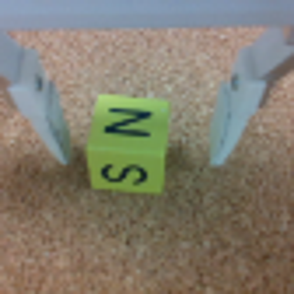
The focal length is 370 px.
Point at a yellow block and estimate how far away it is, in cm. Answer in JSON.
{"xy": [127, 148], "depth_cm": 15.9}
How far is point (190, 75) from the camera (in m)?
0.243
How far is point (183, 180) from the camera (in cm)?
19.1
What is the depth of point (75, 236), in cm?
16.9
